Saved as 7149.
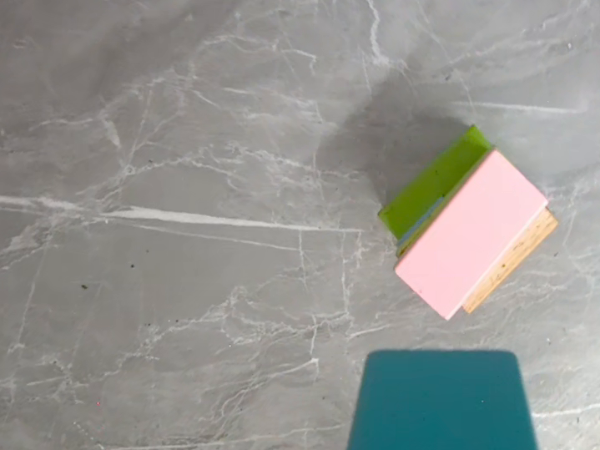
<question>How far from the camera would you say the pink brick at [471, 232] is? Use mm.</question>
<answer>Approx. 207mm.</answer>
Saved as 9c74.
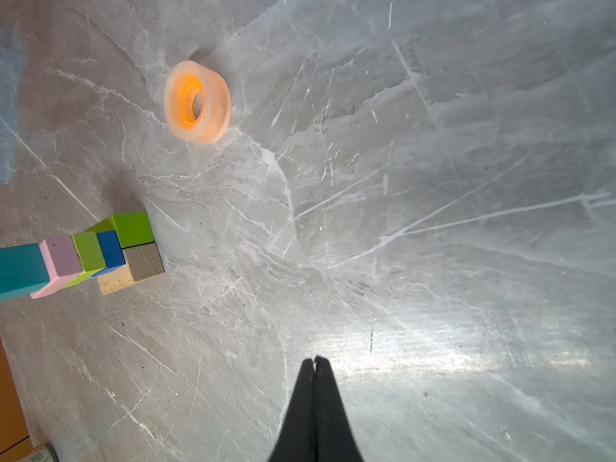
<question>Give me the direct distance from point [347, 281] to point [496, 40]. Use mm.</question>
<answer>Approx. 140mm.</answer>
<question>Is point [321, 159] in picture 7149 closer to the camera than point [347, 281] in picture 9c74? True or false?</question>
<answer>False.</answer>
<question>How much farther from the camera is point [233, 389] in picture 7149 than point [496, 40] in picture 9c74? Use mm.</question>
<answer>208mm.</answer>
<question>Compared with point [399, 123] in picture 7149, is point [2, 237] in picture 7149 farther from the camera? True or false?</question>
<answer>True.</answer>
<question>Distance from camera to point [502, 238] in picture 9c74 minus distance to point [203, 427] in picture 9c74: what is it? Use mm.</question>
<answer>Approx. -139mm.</answer>
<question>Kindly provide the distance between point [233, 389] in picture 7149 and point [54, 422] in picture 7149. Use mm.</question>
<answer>Approx. 100mm.</answer>
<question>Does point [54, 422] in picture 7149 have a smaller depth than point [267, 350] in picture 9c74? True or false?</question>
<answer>False.</answer>
